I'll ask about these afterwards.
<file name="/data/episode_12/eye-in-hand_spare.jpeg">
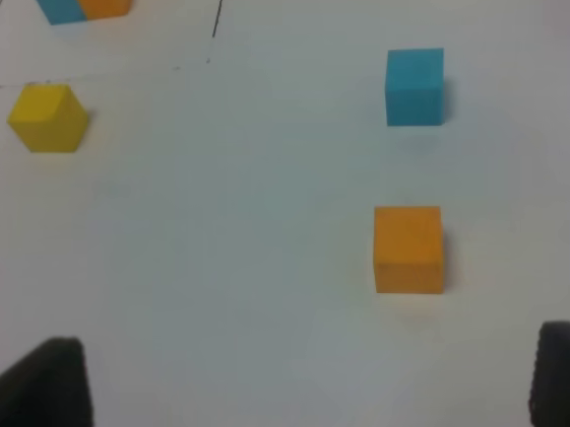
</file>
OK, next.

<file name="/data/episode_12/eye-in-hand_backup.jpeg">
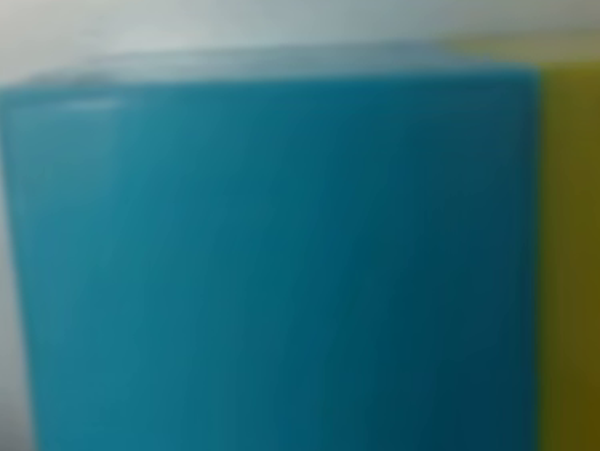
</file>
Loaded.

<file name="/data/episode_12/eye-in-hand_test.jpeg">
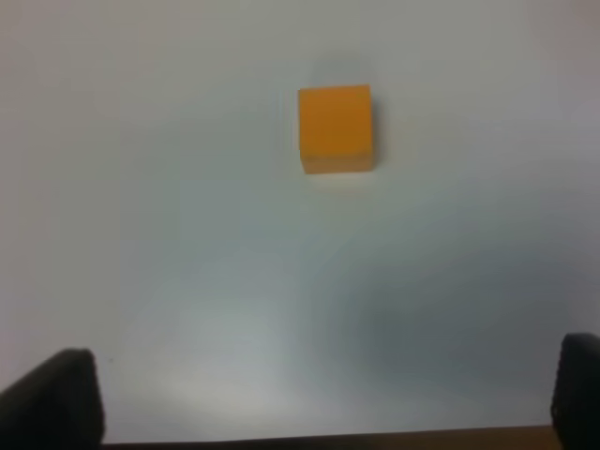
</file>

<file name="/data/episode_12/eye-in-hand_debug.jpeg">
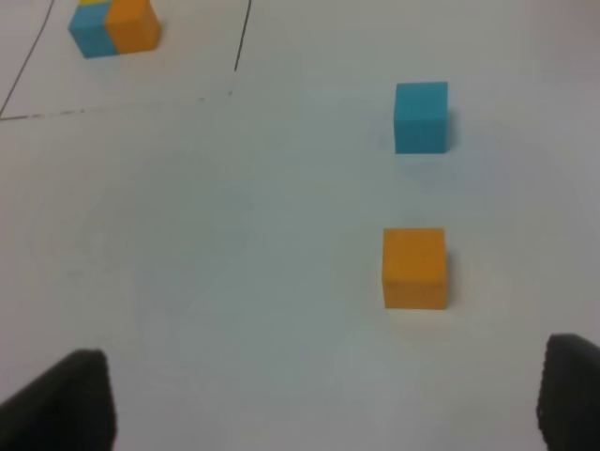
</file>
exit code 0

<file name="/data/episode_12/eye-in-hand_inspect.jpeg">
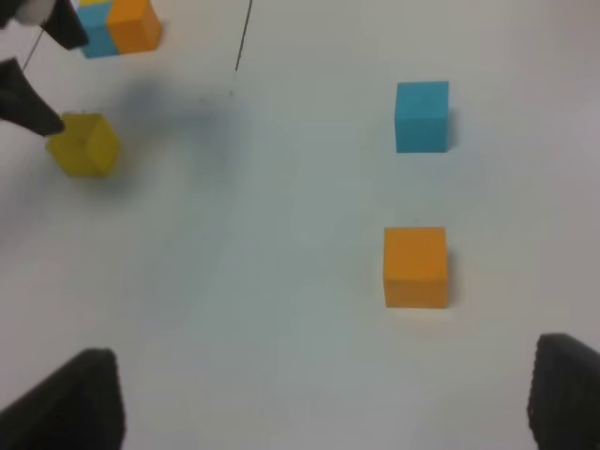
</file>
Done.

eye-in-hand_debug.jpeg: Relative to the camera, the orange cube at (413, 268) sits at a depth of 36.0cm.
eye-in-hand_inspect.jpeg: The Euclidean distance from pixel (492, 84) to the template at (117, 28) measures 38.1cm.
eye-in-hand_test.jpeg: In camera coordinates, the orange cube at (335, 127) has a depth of 30.7cm.
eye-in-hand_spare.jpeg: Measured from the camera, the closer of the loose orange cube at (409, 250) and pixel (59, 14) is the loose orange cube at (409, 250).
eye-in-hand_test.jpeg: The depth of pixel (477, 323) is 31.6cm.
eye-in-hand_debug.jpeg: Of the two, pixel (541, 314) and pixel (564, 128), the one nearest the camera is pixel (541, 314).
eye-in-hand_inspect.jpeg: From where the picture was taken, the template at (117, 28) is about 59.5cm away.
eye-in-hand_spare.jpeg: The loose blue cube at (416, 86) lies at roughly 43.3cm from the camera.
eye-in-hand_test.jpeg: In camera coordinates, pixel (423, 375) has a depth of 31.4cm.
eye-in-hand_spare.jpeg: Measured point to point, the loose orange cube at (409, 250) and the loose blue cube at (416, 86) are 13.4cm apart.
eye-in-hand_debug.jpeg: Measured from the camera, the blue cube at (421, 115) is 43.5cm away.
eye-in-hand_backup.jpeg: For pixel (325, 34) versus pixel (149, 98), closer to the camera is pixel (149, 98).
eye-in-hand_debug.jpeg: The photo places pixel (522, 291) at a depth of 37.8cm.
